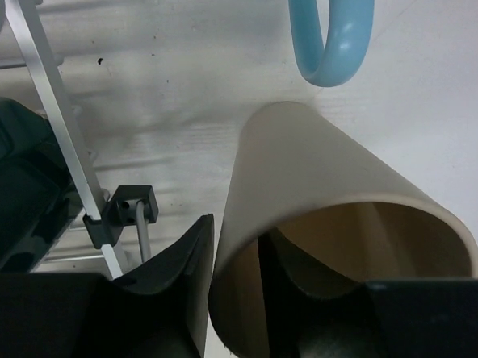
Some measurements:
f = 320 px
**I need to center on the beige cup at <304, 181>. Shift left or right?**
right

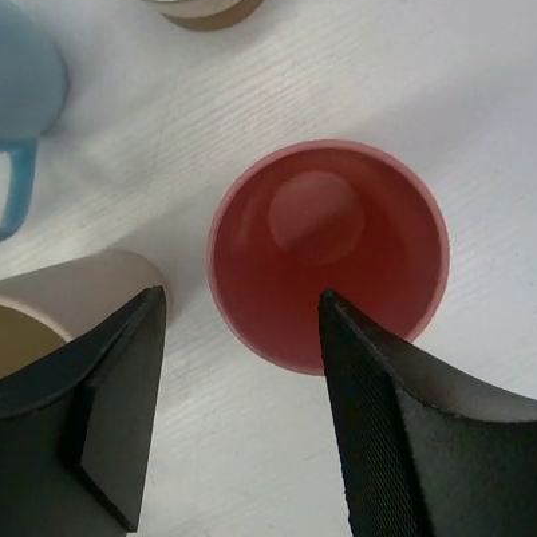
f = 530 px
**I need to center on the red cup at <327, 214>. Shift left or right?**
right

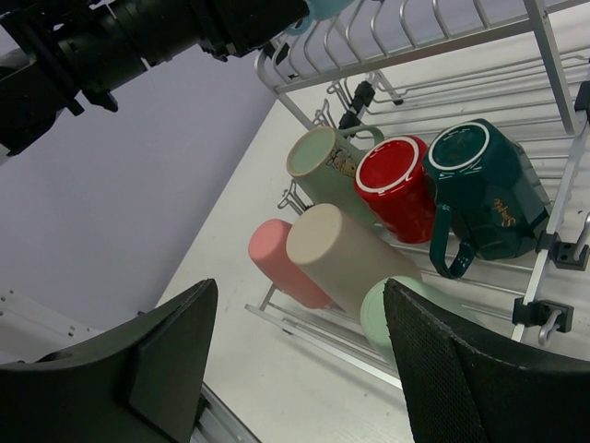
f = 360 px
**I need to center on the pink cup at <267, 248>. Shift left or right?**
left

